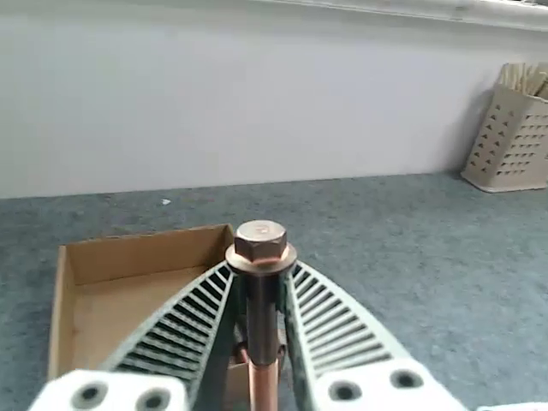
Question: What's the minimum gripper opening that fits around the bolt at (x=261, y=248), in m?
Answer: Best guess: 0.015 m.

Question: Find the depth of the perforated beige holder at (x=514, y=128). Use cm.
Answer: The perforated beige holder at (x=514, y=128) sits about 57.1 cm away.

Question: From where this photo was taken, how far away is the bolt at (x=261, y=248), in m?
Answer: Maybe 0.110 m.

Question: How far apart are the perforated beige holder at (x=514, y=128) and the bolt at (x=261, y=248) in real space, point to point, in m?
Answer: 0.597 m

